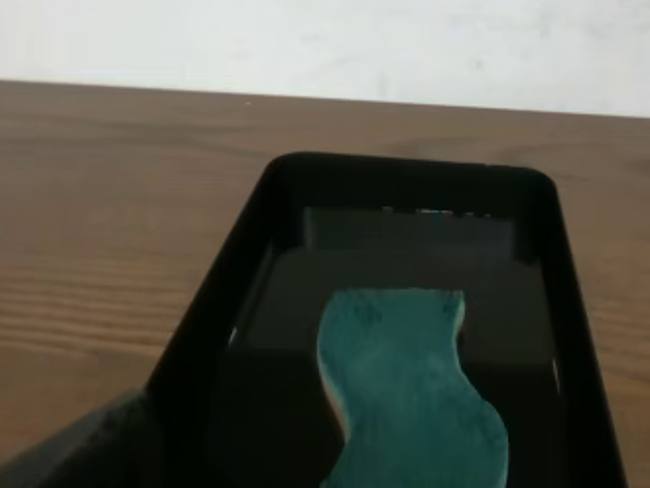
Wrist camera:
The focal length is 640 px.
Operator: Determine how far the end effector tips are from the green sponge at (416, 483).
A: 16.2 centimetres B: 30.1 centimetres C: 8.7 centimetres
Robot: A
